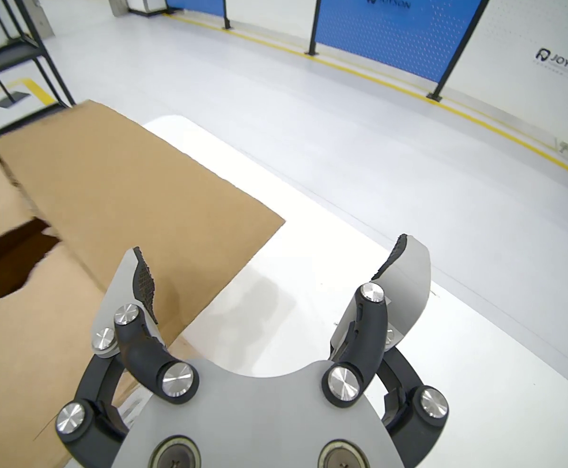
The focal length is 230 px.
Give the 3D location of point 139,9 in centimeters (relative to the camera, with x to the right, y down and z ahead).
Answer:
(-206.6, -323.3, 283.4)

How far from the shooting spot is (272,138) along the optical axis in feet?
5.107

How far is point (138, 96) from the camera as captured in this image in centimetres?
172.7

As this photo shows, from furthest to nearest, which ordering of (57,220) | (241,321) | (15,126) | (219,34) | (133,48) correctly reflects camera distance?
1. (219,34)
2. (133,48)
3. (15,126)
4. (241,321)
5. (57,220)

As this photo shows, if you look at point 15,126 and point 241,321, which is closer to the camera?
point 241,321

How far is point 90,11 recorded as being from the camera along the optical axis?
2.709m

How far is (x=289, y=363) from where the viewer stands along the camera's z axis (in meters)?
0.265

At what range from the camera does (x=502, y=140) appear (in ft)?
5.959

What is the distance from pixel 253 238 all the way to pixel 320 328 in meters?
0.176

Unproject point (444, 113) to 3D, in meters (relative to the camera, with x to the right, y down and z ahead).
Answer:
(1.405, -1.054, 1.973)

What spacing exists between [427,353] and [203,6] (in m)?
4.184

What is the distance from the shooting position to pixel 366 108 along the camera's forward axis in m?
1.883

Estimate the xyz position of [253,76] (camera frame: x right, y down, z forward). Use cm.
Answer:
(-30.9, -148.0, 205.4)

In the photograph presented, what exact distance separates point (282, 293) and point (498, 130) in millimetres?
2651

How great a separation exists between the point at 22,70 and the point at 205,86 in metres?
1.901

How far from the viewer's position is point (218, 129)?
5.159 feet

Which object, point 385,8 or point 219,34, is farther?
point 219,34

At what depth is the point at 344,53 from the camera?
2.348 meters

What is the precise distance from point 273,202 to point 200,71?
92.57 inches

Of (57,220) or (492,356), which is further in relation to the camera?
(492,356)

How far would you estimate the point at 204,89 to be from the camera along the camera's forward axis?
1864mm

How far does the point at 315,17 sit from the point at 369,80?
2.998 ft

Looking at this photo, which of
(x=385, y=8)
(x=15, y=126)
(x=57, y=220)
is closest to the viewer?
(x=57, y=220)
